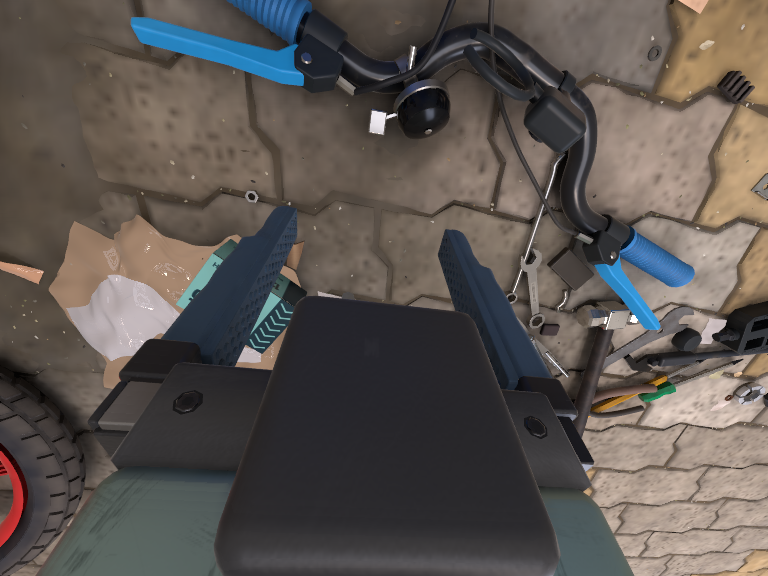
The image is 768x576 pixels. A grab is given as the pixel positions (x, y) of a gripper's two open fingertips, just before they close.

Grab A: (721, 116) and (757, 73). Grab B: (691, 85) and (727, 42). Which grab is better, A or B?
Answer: A

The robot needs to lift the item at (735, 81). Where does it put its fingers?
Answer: [[714, 107], [749, 66]]

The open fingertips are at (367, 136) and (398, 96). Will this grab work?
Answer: No

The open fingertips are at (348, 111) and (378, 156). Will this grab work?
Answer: No

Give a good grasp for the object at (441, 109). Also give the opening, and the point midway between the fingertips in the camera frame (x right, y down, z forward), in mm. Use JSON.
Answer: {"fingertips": [[386, 160], [391, 59]], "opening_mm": 72, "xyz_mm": [4, -146, 252]}

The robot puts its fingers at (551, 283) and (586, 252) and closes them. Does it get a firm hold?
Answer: Yes

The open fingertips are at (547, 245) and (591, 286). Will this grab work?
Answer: Yes

